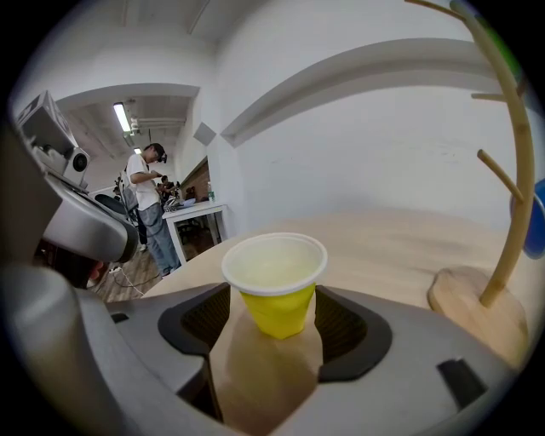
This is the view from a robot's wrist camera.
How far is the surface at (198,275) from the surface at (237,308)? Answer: 4 inches.
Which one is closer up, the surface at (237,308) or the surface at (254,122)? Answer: The surface at (237,308).
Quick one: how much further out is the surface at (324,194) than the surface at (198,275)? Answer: 22 inches.
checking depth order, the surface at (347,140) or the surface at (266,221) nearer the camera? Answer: The surface at (347,140).
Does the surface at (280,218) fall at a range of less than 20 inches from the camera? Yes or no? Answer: No.
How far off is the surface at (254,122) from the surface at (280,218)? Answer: 35 inches.
